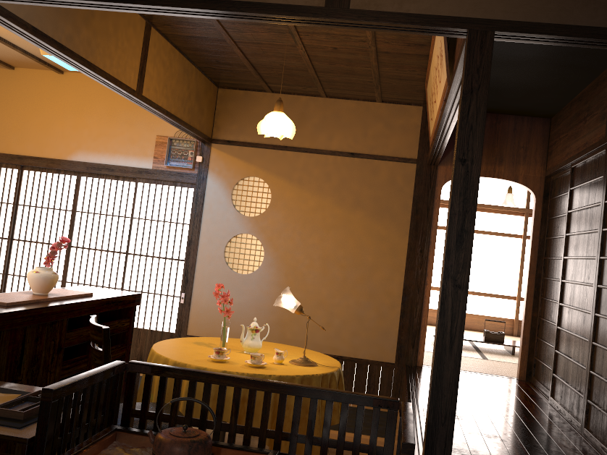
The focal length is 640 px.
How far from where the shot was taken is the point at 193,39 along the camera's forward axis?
5196 mm

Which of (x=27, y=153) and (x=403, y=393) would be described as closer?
(x=403, y=393)

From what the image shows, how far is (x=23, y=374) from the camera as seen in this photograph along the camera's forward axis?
3.65 metres

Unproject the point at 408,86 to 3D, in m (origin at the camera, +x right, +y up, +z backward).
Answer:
(0.96, 1.29, -5.80)

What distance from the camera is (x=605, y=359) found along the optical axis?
158 inches

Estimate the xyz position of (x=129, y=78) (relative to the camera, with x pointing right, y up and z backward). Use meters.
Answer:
(-1.27, 1.09, -4.69)

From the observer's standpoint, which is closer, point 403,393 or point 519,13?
point 519,13

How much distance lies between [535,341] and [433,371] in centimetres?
405

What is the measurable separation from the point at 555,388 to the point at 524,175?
6.98ft

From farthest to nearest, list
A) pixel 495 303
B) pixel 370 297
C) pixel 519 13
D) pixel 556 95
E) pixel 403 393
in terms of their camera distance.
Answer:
pixel 495 303 > pixel 370 297 > pixel 403 393 > pixel 556 95 > pixel 519 13

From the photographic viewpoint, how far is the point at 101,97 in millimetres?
6950

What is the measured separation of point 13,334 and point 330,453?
2.41 meters

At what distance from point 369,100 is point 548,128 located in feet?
5.93

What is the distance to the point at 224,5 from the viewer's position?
107 inches

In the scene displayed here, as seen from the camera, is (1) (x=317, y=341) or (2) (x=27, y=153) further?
(2) (x=27, y=153)

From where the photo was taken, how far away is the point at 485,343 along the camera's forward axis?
28.8 ft

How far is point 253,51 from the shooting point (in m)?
5.33

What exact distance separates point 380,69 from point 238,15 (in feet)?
9.25

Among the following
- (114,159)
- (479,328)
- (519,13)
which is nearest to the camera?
(519,13)

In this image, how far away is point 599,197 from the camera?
14.7ft

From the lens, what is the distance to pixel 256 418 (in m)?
3.89

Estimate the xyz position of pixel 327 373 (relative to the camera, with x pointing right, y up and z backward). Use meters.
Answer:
(0.15, -0.94, -4.17)

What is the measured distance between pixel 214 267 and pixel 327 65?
8.02 feet
